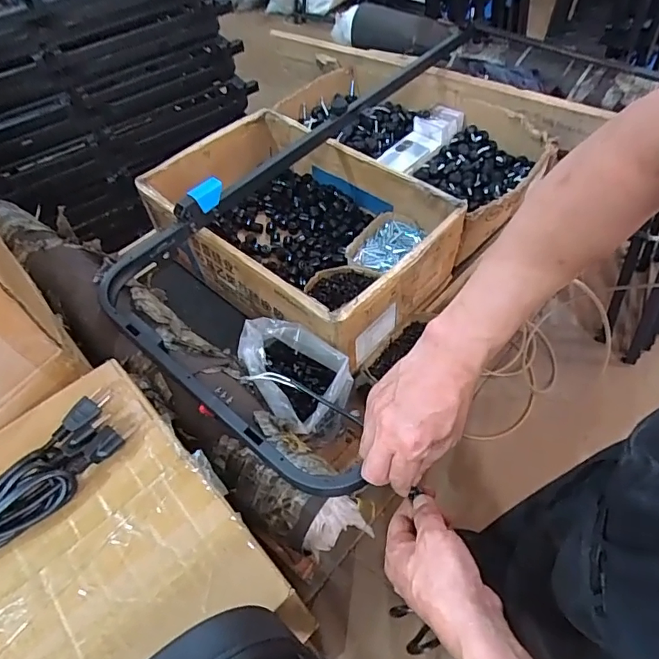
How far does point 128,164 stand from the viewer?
5.418 feet

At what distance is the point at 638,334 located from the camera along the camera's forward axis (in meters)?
1.543

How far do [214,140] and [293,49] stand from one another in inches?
19.53

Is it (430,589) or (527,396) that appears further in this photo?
(527,396)

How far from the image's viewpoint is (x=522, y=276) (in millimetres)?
412

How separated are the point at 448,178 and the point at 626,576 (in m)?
0.903

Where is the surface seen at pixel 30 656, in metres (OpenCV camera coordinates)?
(-0.247, 0.271, 0.402)

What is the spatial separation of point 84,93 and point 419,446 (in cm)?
153.3

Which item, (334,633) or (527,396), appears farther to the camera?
(527,396)

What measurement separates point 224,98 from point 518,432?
1.598 meters

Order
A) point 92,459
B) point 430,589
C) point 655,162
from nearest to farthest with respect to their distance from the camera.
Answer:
point 655,162
point 430,589
point 92,459

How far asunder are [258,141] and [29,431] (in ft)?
2.589

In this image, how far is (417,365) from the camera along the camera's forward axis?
445 millimetres

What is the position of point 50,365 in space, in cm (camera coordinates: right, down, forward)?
(-32.0, 4.1, 55.8)

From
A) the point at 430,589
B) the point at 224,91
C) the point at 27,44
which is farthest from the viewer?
the point at 224,91

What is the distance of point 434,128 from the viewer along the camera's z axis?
112.3cm

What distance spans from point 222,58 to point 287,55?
41.8cm

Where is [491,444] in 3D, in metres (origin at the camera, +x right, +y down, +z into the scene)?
(0.482, 0.341, 1.443)

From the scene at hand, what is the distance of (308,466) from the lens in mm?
560

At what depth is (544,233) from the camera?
397mm

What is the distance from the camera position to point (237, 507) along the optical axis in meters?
0.573

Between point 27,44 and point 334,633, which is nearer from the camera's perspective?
point 334,633

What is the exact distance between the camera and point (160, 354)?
621mm
